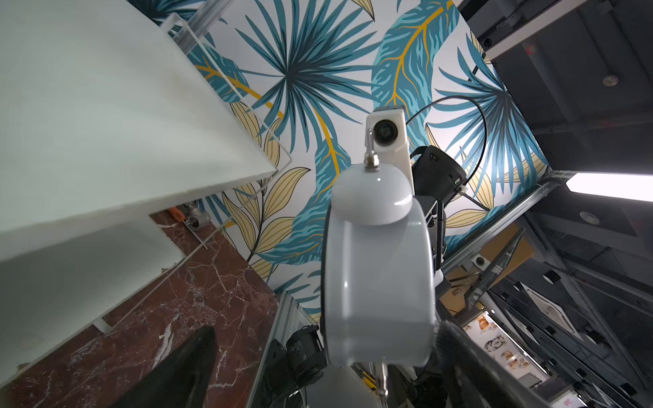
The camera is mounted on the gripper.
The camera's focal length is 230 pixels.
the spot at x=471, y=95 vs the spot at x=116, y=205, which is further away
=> spot at x=471, y=95
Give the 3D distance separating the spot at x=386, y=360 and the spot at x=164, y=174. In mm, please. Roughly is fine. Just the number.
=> 123
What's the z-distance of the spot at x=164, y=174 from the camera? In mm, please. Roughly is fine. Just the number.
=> 98
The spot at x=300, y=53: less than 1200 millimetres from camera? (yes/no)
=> Yes
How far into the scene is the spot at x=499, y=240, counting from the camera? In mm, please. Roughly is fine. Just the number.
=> 774
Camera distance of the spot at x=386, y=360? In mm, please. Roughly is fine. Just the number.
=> 102
